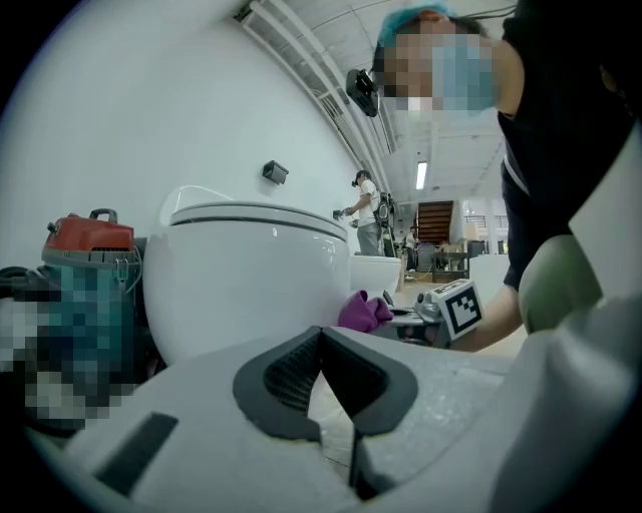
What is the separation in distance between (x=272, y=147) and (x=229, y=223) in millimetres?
1300

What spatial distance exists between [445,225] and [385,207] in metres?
5.074

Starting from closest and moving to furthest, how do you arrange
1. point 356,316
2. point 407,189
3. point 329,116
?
point 356,316 → point 329,116 → point 407,189

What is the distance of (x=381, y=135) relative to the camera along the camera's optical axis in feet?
7.092

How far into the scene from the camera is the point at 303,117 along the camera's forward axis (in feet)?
4.578

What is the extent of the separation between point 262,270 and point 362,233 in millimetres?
1555

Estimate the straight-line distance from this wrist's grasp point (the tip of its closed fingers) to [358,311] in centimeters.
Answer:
10.1

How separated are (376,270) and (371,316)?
2.271 ft

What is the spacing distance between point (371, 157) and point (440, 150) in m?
1.625

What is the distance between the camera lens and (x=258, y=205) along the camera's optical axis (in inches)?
6.43

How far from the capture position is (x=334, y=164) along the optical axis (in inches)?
80.70

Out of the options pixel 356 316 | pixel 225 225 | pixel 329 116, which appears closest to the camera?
pixel 225 225

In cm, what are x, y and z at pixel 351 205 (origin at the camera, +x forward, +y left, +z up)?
(260.8, -51.7, 87.5)

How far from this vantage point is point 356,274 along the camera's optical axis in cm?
87.7

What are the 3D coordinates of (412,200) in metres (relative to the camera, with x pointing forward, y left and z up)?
(4.490, -3.028, 1.812)

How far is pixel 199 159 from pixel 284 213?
3.095 feet

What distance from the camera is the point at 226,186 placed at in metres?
0.800

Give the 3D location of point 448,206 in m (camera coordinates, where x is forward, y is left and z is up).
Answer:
(4.412, -4.578, 1.736)

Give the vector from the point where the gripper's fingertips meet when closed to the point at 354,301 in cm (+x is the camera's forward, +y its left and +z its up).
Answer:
(9.6, -3.7, -1.3)

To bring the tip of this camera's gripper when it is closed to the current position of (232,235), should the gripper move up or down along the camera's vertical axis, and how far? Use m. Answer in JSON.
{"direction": "up", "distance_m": 0.074}

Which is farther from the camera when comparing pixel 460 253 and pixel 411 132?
pixel 460 253

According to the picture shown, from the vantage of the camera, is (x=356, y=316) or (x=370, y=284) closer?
(x=356, y=316)

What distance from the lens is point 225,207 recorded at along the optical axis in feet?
0.513

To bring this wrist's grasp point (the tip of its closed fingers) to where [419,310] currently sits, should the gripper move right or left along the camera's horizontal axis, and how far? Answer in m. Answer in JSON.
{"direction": "right", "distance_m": 0.153}

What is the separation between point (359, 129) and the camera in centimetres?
202.2

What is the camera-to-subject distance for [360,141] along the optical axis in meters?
2.241

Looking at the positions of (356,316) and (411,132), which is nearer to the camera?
(356,316)
